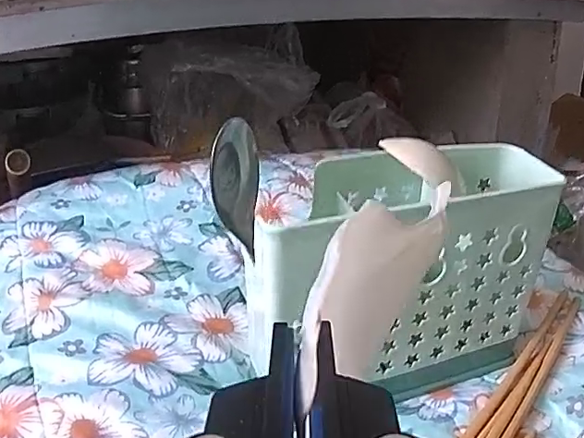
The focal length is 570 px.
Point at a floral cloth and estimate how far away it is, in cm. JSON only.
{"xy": [77, 334], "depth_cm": 34.9}
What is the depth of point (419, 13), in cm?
65.0
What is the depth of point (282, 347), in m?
0.12
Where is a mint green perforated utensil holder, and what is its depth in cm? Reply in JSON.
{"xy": [487, 266], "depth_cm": 31.3}
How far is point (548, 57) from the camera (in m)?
0.81
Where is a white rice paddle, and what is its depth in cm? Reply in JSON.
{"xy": [372, 261], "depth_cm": 13.8}
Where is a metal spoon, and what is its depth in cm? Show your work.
Location: (238, 177)
Endpoints: (234, 117), (234, 237)
Size in pixels = 237 − 117 = 120 px
Physical size ≈ 6.2 cm
Distance = focal length × physical size ÷ size in pixels = 570 × 6.2 ÷ 120 = 29.4 cm
